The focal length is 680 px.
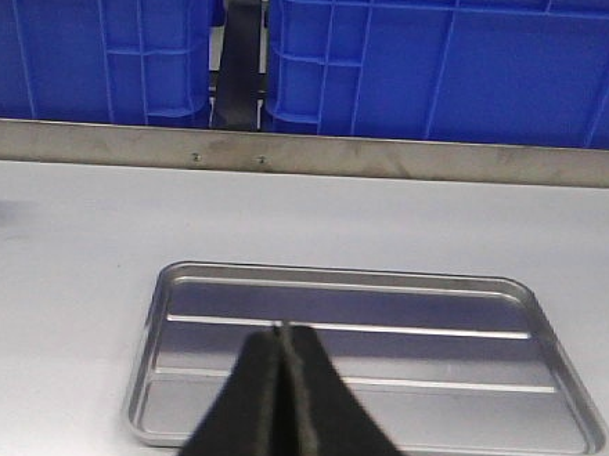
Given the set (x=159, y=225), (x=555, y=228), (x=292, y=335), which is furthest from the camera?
(x=555, y=228)

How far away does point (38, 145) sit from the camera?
22.33 inches

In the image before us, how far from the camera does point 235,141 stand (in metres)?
0.573

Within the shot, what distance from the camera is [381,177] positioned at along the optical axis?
0.596 metres

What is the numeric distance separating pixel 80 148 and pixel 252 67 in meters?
0.193

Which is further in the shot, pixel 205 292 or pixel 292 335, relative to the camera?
pixel 205 292

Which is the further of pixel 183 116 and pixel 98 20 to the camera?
pixel 183 116

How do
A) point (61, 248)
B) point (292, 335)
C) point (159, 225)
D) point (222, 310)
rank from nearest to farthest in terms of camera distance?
point (292, 335), point (222, 310), point (61, 248), point (159, 225)

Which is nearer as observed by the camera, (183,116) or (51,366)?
(51,366)

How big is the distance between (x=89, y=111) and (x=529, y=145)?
0.375m

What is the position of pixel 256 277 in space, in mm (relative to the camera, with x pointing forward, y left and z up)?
(446, 31, -32)

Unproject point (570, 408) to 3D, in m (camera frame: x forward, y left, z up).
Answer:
(0.371, -0.138, -0.093)

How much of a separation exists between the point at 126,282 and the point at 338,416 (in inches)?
14.62

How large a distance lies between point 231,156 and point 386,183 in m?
0.135

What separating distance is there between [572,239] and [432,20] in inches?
7.76

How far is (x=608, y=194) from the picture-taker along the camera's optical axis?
602 mm

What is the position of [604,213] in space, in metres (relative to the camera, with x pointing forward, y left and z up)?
(0.568, -0.241, 0.012)

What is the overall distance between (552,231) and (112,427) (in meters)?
0.361

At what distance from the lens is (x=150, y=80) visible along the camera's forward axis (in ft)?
1.797

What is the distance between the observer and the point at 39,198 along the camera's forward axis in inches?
20.41

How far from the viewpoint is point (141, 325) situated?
15.86 inches

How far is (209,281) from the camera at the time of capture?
0.441 meters

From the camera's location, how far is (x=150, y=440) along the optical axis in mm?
325
